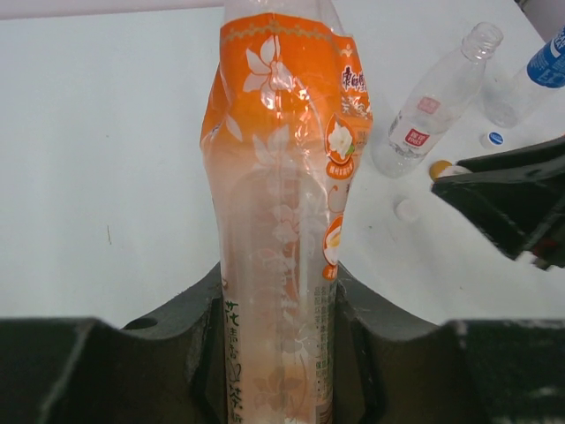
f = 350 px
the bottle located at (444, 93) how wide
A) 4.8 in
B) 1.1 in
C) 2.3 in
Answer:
C
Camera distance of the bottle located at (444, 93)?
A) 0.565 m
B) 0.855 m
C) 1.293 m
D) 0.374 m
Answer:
D
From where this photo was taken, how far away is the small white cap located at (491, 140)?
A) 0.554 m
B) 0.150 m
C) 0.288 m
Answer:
A
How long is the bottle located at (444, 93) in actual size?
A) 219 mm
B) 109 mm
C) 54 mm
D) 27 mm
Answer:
A
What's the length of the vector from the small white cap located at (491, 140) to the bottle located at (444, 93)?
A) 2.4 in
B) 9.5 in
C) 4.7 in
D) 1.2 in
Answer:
B
